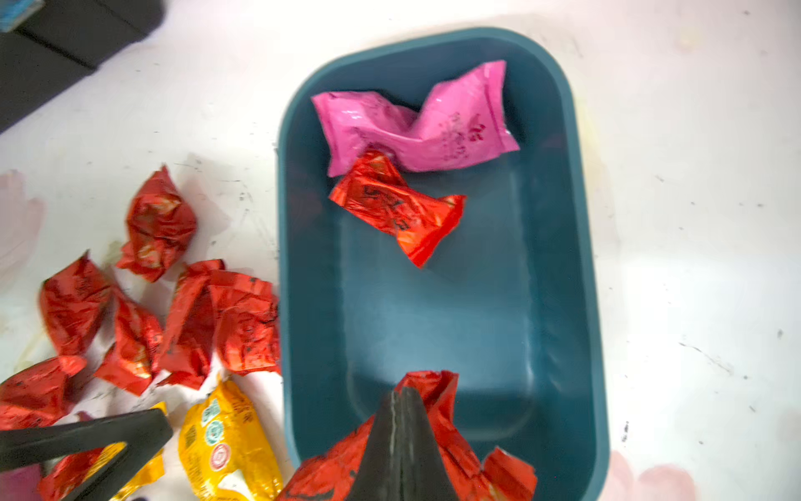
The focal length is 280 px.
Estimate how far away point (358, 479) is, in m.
0.060
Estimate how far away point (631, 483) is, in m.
0.184
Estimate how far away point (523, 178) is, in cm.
20.7
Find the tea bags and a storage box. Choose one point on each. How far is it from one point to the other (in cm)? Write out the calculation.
Tea bags: at (396, 208), depth ≈ 19.5 cm
Storage box: at (434, 325), depth ≈ 21.4 cm
Gap across the image ≈ 8.5 cm
Depth gap = 21.4 − 19.5 = 1.9 cm
Distance = √(gap across the image² + depth gap²) = √(8.5² + 1.9²) = 8.7 cm
